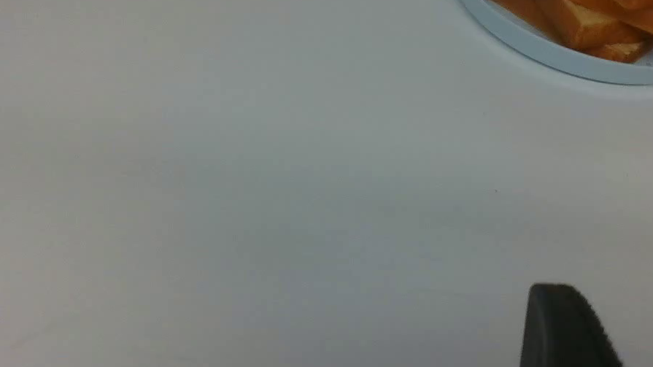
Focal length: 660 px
How far is the point at 514,124 to the point at 184,323?
1. 9.6 cm 2. 5.0 cm 3. 18.5 cm 4. 2.6 cm

3. 18.5 cm

how far away is the point at 369,184 from the camera in this shot
1. 12.8 cm 2. 28.2 cm

2. 28.2 cm

what depth is the point at 560,71 at
1. 35.5 cm 2. 17.0 cm 3. 8.1 cm 4. 3.9 cm

1. 35.5 cm

